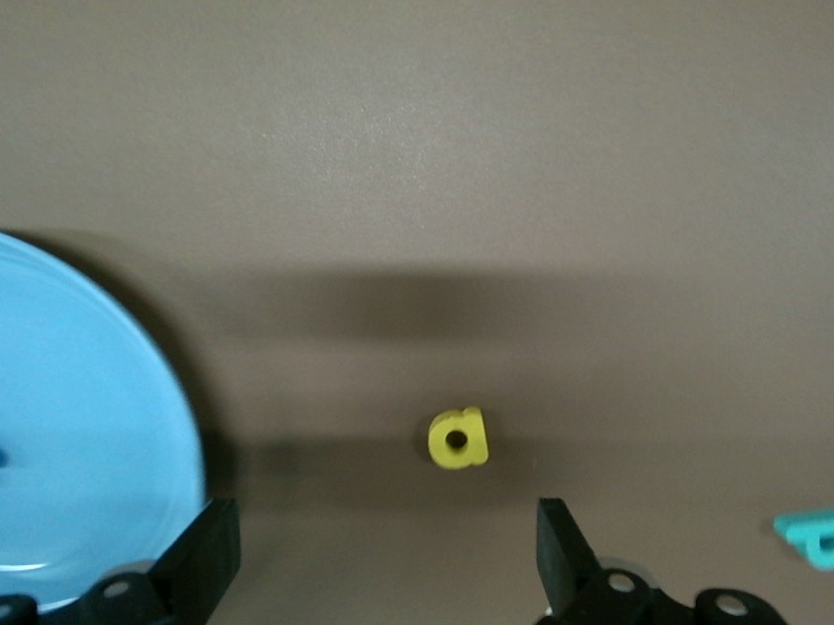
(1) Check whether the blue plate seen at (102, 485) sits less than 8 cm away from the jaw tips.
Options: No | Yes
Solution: No
